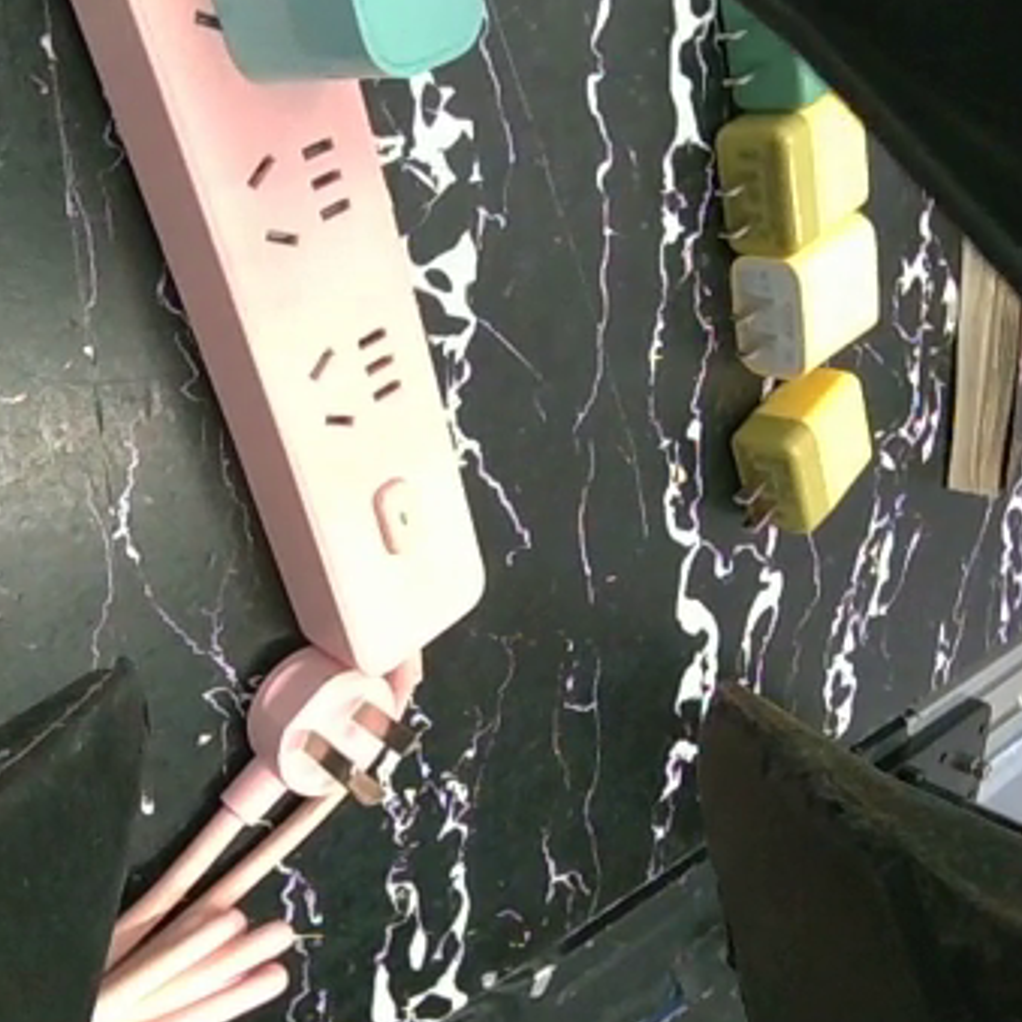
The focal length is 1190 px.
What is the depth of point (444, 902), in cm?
37.3
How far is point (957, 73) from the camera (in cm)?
11.2
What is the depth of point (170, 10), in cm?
21.0
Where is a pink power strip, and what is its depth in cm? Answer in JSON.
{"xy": [260, 176], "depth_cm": 23.1}
